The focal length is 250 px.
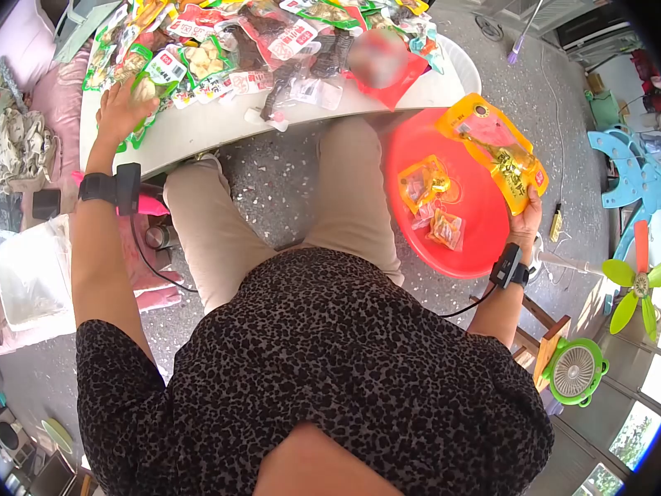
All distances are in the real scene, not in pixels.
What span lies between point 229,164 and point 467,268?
975mm

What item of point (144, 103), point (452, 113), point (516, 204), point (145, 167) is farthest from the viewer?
point (452, 113)

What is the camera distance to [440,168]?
885 millimetres

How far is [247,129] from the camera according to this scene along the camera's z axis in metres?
0.35

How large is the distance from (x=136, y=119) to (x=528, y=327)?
185.7 cm

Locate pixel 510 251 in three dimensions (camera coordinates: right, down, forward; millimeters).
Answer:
(286, 6, 325)

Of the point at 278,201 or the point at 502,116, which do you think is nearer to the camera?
the point at 502,116

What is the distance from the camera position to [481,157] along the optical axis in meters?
0.38

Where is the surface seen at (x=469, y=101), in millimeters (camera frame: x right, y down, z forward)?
(291, -296, 395)

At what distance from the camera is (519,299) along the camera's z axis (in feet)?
1.09

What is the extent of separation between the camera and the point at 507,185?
0.36 m

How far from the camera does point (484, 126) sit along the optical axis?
0.39 meters

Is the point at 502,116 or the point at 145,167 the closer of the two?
the point at 145,167

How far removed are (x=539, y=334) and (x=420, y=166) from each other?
1418 mm

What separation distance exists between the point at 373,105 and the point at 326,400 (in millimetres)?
405

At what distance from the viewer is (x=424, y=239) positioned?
0.88m

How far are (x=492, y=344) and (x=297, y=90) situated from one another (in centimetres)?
43.8

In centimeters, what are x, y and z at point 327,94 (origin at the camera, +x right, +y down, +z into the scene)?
(-0.2, -24.2, 34.7)

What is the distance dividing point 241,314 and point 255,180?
0.66m

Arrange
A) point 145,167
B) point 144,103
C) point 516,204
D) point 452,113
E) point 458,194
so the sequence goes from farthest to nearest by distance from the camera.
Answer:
point 458,194 > point 452,113 > point 516,204 > point 145,167 > point 144,103

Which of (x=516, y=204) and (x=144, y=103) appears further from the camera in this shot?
(x=516, y=204)

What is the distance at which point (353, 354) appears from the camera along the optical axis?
18.7 cm

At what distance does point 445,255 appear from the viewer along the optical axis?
88.8 cm
